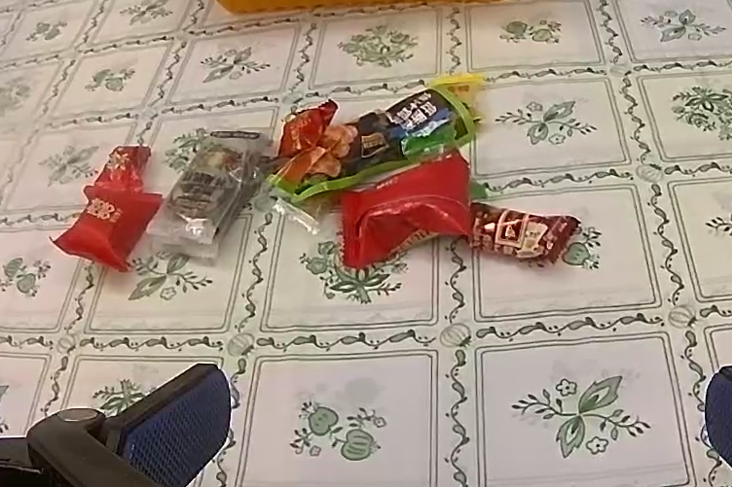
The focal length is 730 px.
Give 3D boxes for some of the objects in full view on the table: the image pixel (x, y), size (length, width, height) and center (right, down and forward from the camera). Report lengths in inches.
1. red snack package: [420, 202], [2.5, 1.8, 1.2], [0.8, -0.6, 13.6] in
2. red snack package: [520, 235], [1.9, 0.9, 0.6], [2.8, -0.1, 13.0] in
3. clear plastic snack package: [223, 176], [3.0, 1.6, 0.8], [-3.2, -1.0, 15.2] in

